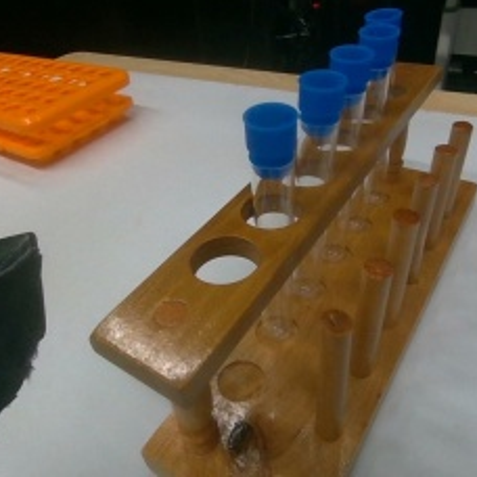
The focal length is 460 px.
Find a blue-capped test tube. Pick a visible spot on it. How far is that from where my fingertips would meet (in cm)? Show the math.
Where the fingertips would meet: pixel (252, 260), depth ~ 11.2 cm
Blue-capped test tube: pixel (352, 57), depth ~ 17.5 cm
Ahead = object depth - fingertip depth = 17.5 - 11.2 = 6.3 cm
Right of the fingertips ~ 4.4 cm
Down from the fingertips ~ -7.4 cm
Distance = sqrt(ahead**2 + right**2 + down**2) = sqrt(6.3**2 + 4.4**2 + (-7.4)**2) = 10.7 cm
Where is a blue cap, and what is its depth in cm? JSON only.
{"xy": [379, 34], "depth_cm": 19.4}
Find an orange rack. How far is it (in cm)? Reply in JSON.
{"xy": [28, 105], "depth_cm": 39.3}
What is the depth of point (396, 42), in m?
0.19
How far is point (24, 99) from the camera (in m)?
0.41
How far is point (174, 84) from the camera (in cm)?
52.4
